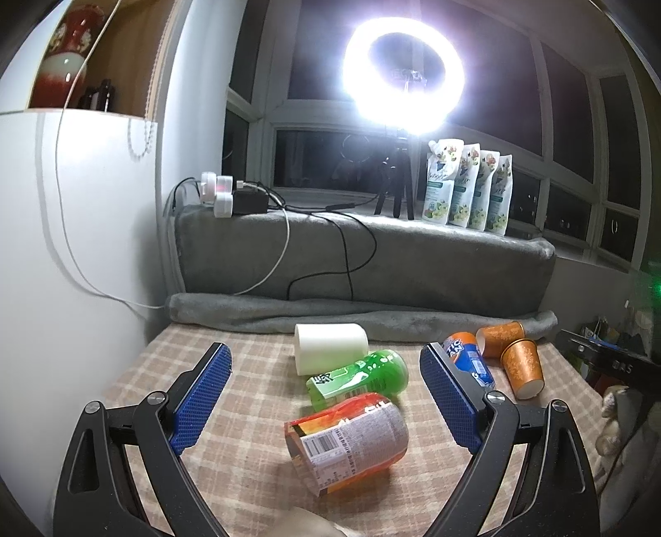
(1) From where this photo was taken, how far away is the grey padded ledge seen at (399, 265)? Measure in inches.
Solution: I'd say 17.3 inches.
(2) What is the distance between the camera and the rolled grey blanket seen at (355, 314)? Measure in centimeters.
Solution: Roughly 43.4 centimeters from the viewpoint.
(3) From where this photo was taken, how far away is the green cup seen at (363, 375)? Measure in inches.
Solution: Looks like 10.9 inches.
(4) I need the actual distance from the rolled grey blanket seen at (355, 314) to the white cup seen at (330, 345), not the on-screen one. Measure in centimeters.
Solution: My estimate is 12.1 centimeters.
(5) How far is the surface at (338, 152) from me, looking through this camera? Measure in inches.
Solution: 43.4 inches, roughly.
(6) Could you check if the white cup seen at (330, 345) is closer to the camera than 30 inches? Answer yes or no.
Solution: yes
